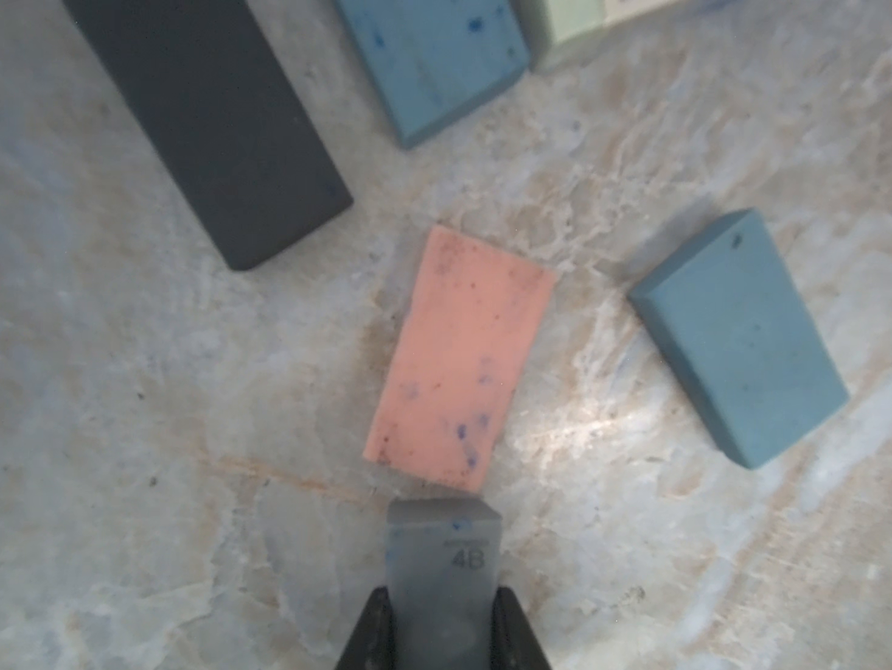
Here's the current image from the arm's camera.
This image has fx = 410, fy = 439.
The true length of the pink slab seen at (459, 360), not its pixel size, is 4.4 centimeters.
The real-world width of the pink slab seen at (459, 360) is close to 2.4 centimeters.
The table seen at (57, 443) has a depth from the camera of 8.5 centimeters.
In this image, the depth of the grey eraser seen at (440, 544) is roughly 8.4 centimeters.
The estimated depth of the pink slab seen at (459, 360) from the camera is 7.8 centimeters.
